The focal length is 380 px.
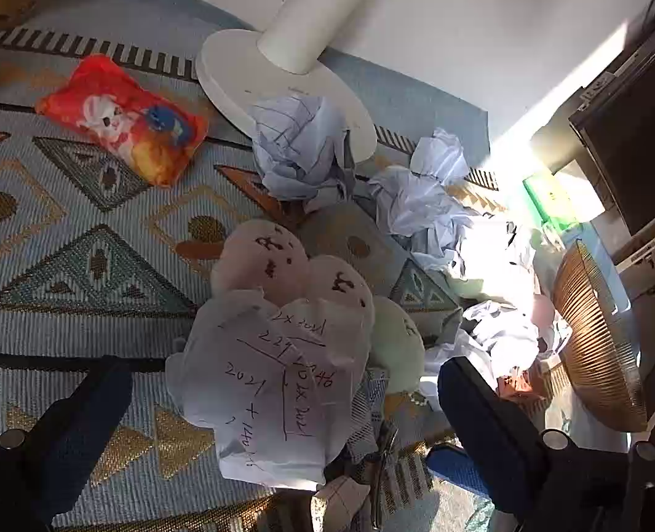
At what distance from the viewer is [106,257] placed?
0.132 meters

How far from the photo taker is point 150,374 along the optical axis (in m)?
0.123

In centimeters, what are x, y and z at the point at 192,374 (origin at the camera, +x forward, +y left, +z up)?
(9.8, 3.7, -3.1)

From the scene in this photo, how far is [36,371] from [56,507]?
0.205 feet

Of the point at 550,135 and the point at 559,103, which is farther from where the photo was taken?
the point at 550,135

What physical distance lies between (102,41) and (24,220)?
6.05 inches

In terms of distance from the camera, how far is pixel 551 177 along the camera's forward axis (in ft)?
2.148

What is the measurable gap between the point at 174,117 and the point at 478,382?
17.1 cm

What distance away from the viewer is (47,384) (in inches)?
3.79

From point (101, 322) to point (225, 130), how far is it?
0.141 metres

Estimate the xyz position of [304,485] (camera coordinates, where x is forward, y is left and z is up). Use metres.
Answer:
(0.105, 0.005, -0.069)

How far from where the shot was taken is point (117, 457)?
0.100 m

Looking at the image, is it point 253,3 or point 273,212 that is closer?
point 273,212

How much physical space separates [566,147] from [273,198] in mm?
687

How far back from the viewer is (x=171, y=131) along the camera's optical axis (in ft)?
0.524

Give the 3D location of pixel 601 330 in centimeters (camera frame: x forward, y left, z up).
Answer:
(30.3, -27.8, -6.6)

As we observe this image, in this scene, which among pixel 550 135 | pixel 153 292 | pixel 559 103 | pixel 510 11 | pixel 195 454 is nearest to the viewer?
pixel 195 454

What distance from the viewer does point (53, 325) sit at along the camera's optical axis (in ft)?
0.351

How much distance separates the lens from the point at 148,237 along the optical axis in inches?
5.87

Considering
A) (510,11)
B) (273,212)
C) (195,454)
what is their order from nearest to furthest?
1. (195,454)
2. (273,212)
3. (510,11)

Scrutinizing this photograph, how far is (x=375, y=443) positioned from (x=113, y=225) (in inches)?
5.58

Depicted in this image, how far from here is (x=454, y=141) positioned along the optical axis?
12.68 inches

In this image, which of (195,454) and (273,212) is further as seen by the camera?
(273,212)
